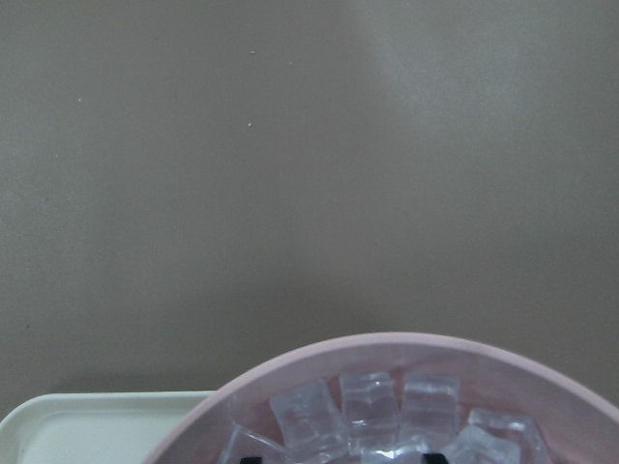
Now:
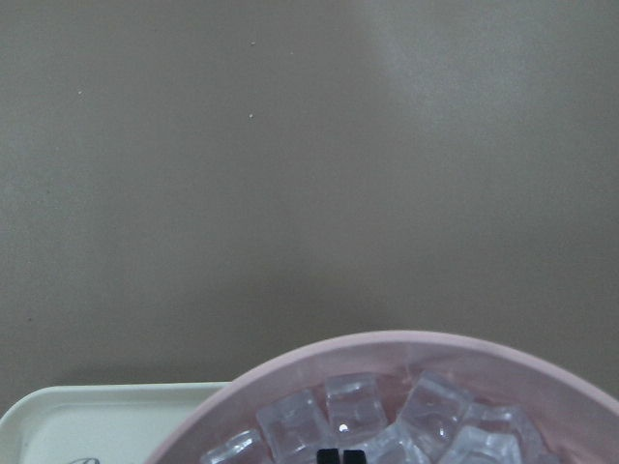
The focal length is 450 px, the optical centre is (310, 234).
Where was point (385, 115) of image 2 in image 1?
[383, 125]
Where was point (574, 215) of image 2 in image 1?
[570, 225]
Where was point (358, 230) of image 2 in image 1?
[355, 239]
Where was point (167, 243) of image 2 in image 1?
[166, 251]
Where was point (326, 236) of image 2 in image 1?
[324, 245]
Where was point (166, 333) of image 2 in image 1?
[164, 341]
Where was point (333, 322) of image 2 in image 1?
[330, 331]
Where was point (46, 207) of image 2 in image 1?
[46, 214]
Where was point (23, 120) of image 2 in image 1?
[23, 127]
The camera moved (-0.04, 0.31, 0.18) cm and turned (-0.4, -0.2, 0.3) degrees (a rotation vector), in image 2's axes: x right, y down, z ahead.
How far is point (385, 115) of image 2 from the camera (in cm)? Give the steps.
Same point in image 1: (383, 125)
Lens distortion: small
With the camera's turn undone = (383, 125) rotated by (0.4, 0.2, -0.3) degrees = (384, 121)
Shift in y = 121 - 115 = 6 px, too small to triangulate
Depth ≈ 28.1 cm
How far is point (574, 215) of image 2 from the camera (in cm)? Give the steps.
Same point in image 1: (570, 225)
Lens distortion: small
With the camera's turn undone = (570, 225) rotated by (0.4, 0.2, -0.3) degrees = (572, 220)
Shift in y = 220 - 215 = 5 px, too small to triangulate
Depth ≈ 24.9 cm
